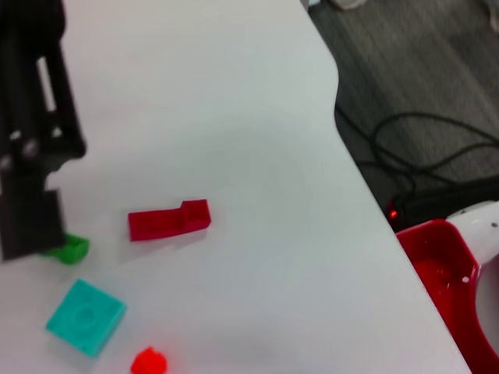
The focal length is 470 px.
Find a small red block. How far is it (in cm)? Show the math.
Position in the image: (150, 361)
Edges: (134, 360), (165, 360)
Apparent span = 165 - 134 = 31 px
Real span ≈ 1.6 cm
Depth = focal length · real span / apparent span = 470 · 1.6 / 31 = 24.3 cm
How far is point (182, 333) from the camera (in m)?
0.27
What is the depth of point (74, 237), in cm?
28.6
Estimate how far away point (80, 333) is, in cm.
26.1
